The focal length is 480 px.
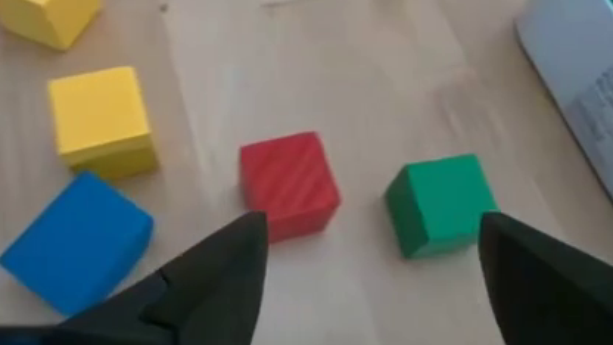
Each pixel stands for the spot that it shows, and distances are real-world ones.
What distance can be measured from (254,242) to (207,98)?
0.129 meters

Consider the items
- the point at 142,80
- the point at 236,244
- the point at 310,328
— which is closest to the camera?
the point at 236,244

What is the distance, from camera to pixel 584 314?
0.220ft

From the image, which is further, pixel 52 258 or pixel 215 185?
pixel 215 185

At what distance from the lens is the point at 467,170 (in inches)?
6.94

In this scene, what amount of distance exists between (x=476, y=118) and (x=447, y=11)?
0.066 meters

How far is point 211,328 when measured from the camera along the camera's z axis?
72mm

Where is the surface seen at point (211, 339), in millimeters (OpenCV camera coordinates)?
(-14, 25, 72)

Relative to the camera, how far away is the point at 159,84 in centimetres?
20.7

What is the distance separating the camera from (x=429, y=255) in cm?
19.1

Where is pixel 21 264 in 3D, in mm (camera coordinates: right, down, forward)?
(-88, 28, 152)

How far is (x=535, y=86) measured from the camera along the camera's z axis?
0.773 feet

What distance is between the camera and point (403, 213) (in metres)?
0.184

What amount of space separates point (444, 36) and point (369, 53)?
4.4cm

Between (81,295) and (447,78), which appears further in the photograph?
(447,78)

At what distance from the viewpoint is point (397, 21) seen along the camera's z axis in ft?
0.787

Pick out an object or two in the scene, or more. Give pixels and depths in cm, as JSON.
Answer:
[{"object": "blue block", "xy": [75, 242], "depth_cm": 15.7}, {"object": "small green cube", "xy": [438, 204], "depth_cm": 17.0}, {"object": "small red cube", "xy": [289, 186], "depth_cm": 16.4}]

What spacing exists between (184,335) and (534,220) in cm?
18.4
